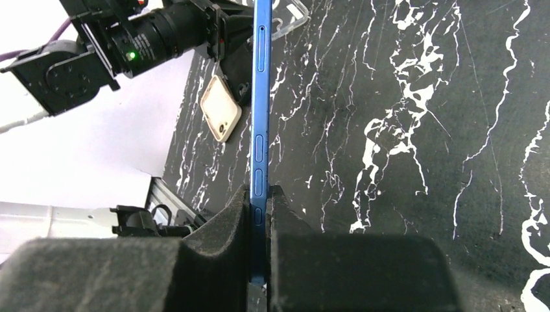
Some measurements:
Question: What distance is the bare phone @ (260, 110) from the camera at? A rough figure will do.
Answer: 0.12 m

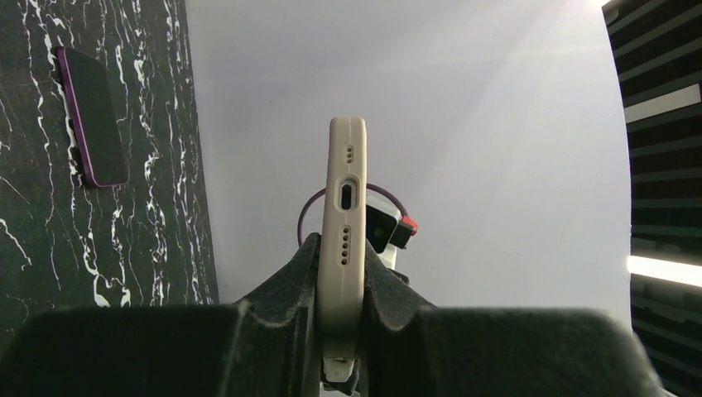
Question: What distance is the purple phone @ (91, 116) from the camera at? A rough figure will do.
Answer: 0.38 m

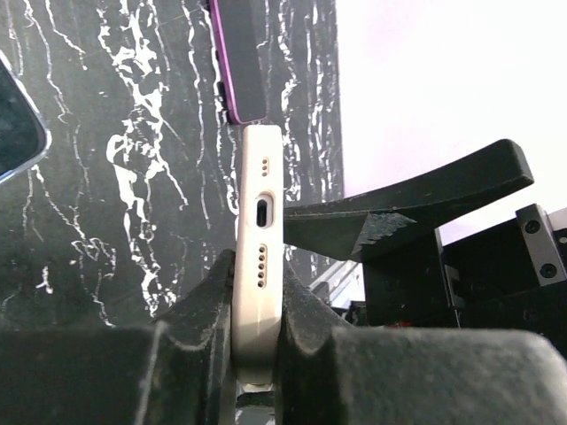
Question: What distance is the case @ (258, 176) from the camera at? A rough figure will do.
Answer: 0.11 m

